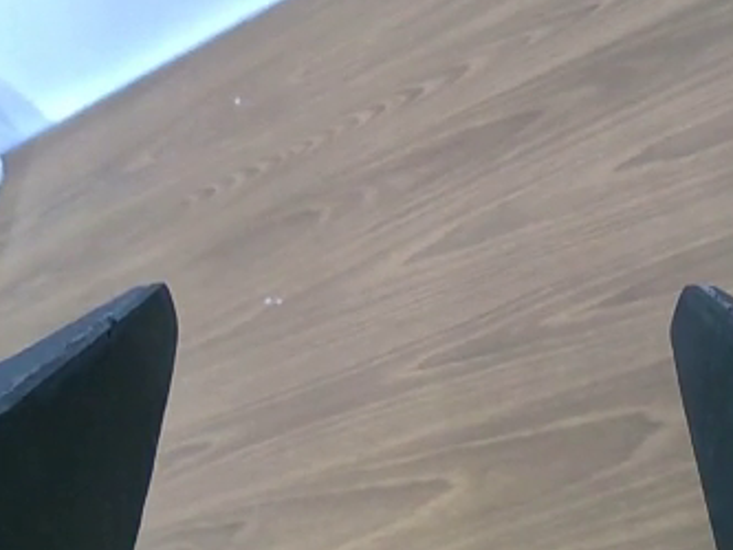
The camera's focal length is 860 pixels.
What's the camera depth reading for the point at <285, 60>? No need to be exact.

0.79 m

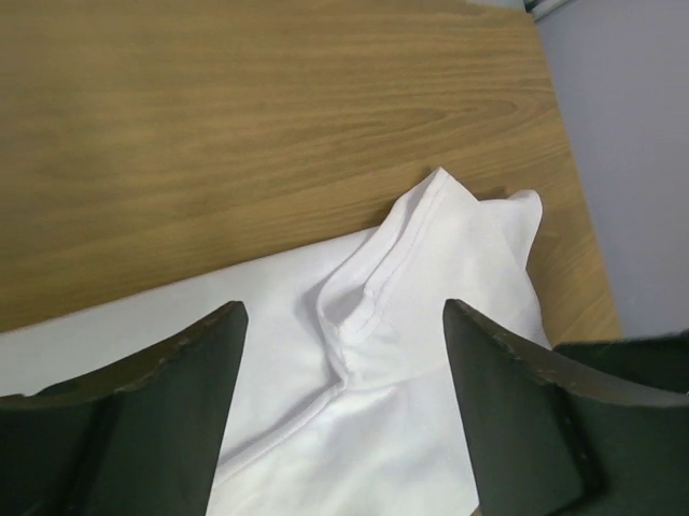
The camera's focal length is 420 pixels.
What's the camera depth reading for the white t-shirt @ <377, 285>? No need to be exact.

0.25 m

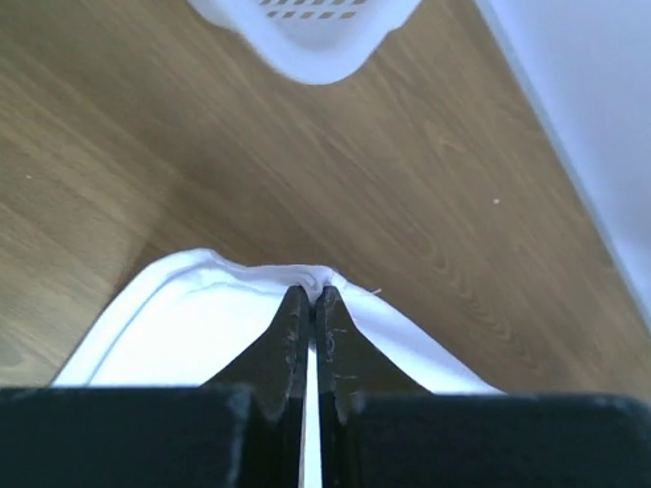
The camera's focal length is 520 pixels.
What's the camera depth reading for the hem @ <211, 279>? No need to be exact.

0.32 m

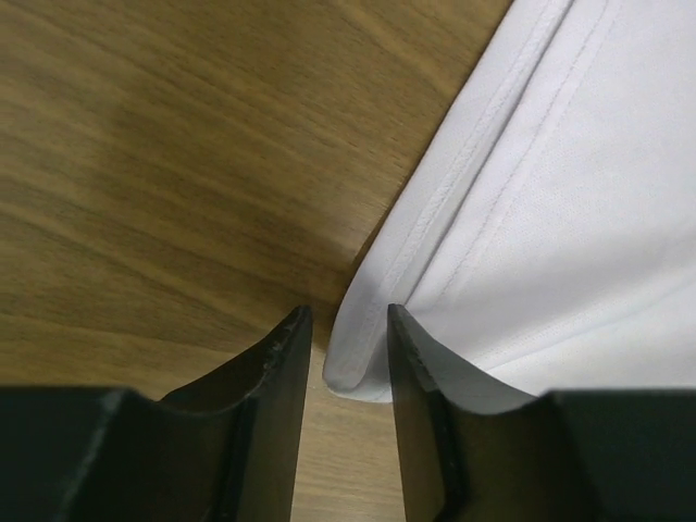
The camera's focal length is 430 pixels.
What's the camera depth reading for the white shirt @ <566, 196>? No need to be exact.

0.17 m

